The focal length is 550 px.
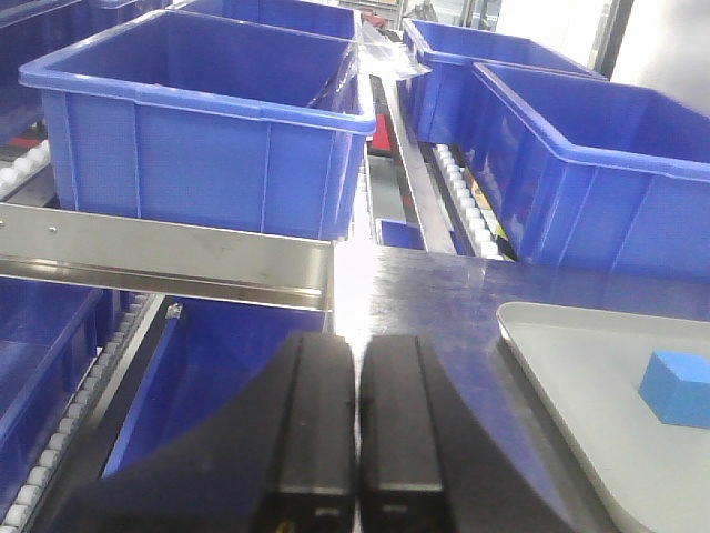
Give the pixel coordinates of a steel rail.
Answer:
[168, 260]

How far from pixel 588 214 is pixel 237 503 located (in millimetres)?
621

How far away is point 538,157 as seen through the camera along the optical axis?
0.64 m

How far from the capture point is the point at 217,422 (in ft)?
0.27

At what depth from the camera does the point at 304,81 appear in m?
0.96

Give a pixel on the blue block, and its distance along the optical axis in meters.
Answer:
[676, 388], 0.353 meters

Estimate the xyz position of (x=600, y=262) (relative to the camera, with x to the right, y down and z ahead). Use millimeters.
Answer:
(303, 23, 642)

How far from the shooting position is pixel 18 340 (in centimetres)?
114.6

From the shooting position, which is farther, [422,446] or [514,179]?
[514,179]

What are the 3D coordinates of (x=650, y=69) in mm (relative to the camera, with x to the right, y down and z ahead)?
(613, -343, 1091)

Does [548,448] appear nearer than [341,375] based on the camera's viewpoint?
No

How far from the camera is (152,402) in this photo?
0.93 meters

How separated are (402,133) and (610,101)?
372 mm

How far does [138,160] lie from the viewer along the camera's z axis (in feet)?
1.90

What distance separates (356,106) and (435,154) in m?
0.42

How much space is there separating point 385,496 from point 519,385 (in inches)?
13.75

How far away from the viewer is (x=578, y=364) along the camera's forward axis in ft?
1.38

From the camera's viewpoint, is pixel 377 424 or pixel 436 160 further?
pixel 436 160

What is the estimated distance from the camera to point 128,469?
0.07m
